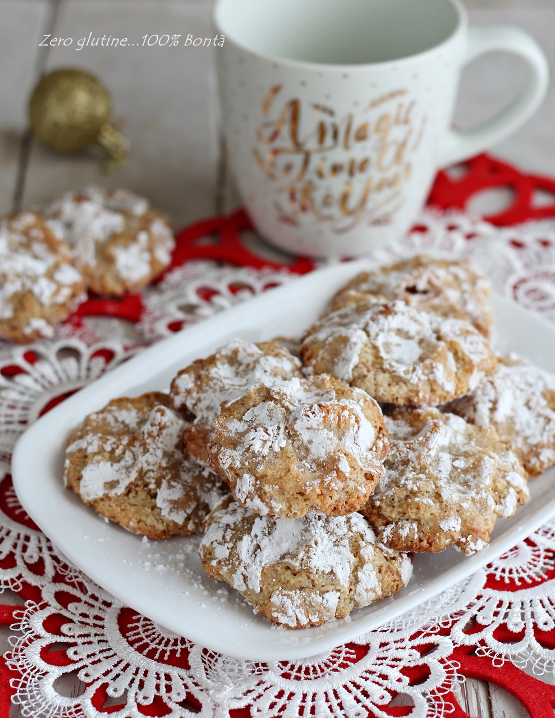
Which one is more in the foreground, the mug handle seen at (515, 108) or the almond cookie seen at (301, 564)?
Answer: The almond cookie.
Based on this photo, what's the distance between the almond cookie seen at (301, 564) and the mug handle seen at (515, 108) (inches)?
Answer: ~8.1 in.
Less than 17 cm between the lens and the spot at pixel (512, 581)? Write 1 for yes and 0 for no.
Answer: 0
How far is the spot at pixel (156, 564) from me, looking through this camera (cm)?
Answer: ~31.2 cm.
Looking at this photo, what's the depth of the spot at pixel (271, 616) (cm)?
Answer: ~29.7 cm.
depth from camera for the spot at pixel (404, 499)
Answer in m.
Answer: ~0.305 m.
